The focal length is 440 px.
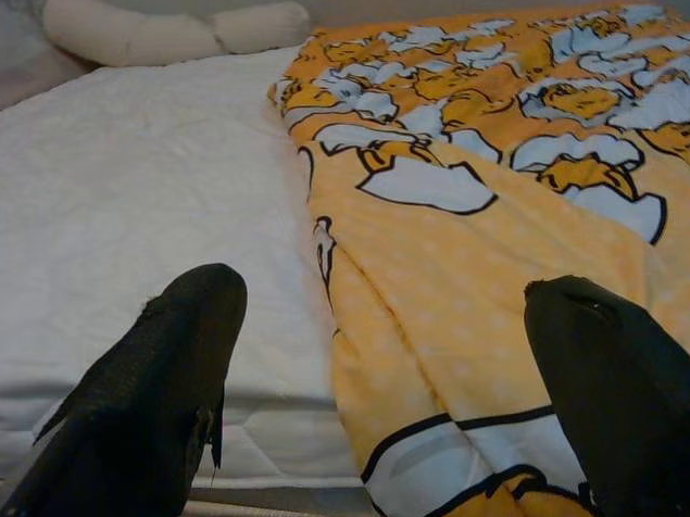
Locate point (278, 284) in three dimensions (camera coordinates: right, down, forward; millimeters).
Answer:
(-62, 24, 424)

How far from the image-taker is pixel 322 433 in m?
0.329

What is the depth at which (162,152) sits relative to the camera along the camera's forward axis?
73.4 cm

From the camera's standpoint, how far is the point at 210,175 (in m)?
0.637

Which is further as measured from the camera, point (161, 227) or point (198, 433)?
point (161, 227)

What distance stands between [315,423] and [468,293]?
0.149 m

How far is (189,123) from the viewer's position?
32.64 inches

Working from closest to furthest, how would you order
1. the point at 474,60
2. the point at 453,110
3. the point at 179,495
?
the point at 179,495, the point at 453,110, the point at 474,60

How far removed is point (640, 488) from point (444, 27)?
1.230 m

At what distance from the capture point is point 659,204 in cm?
41.6

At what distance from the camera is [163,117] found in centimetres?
87.2

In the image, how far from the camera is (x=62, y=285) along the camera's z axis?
48.3cm

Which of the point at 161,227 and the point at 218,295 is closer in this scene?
the point at 218,295

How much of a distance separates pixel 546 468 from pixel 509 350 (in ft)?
0.247

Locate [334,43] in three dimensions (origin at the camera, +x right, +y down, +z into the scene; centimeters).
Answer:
(-2.6, -53.4, 110.3)

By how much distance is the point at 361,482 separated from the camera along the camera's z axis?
0.322 meters

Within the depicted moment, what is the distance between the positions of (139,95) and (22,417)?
2.774ft

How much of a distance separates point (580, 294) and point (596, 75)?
2.589 ft

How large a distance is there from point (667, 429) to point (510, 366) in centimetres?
25.2

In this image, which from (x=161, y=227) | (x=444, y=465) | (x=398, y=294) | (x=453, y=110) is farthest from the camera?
(x=453, y=110)

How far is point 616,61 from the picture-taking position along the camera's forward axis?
2.472ft

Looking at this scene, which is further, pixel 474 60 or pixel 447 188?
pixel 474 60

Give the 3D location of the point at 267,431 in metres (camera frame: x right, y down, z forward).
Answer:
(-0.058, 0.132, 0.338)
